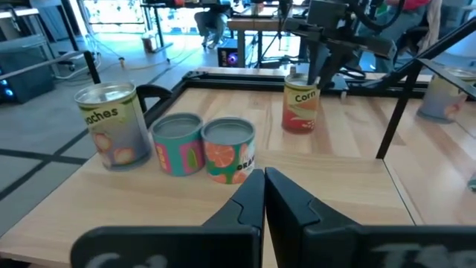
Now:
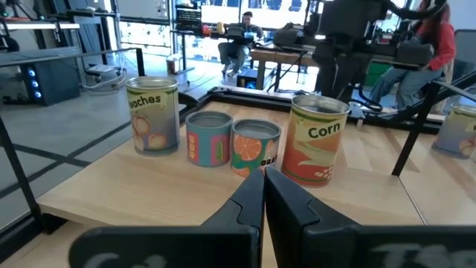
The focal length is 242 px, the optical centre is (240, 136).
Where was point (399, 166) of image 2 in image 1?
[384, 146]
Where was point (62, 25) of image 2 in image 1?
[18, 12]
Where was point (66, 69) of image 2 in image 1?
[34, 61]
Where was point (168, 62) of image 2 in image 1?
[144, 40]
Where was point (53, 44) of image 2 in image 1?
[15, 34]
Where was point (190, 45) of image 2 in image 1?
[165, 17]
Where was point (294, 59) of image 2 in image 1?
[275, 26]
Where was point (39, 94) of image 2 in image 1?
[10, 92]
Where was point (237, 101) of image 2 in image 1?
[215, 85]
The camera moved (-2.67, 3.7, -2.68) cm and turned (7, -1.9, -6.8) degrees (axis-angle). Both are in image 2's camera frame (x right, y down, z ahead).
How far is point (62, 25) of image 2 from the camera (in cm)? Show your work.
Same point in image 1: (18, 12)
Lens distortion: small
Corrected for the turn = (18, 12) rotated by (-7, 1.9, 6.8) degrees = (57, 28)
Parallax in x = 57 - 62 = -5 px, too small to triangulate
Estimated depth ≈ 276.7 cm
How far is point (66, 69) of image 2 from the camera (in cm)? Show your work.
Same point in image 1: (34, 61)
Lens distortion: small
Corrected for the turn = (34, 61) rotated by (-7, 1.9, 6.8) degrees = (62, 72)
Parallax in x = 62 - 66 = -4 px, too small to triangulate
Estimated depth ≈ 279.4 cm
